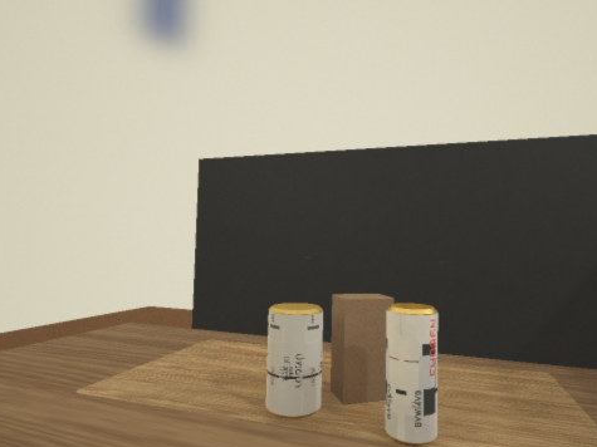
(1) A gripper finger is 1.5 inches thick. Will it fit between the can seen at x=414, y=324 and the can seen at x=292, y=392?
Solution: Yes
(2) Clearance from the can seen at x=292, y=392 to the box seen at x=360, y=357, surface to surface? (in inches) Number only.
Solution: 1.1
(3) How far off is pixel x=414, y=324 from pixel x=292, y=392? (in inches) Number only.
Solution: 6.4
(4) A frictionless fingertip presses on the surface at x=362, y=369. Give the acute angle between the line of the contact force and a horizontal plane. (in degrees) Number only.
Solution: 0
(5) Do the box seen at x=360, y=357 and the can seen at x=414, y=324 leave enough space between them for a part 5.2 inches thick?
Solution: No
